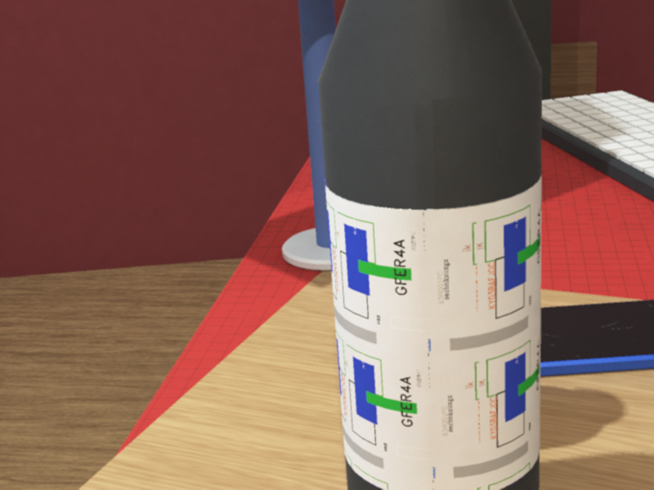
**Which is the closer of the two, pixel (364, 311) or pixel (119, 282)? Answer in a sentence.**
It looks like pixel (364, 311) is nearer.

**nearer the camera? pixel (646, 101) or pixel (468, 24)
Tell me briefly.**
Pixel (468, 24), it seems.

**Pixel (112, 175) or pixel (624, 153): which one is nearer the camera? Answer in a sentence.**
Pixel (624, 153) is closer to the camera.

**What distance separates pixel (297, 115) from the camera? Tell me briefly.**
About 288.8 cm.

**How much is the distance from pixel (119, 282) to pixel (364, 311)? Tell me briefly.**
263.8 cm or so.

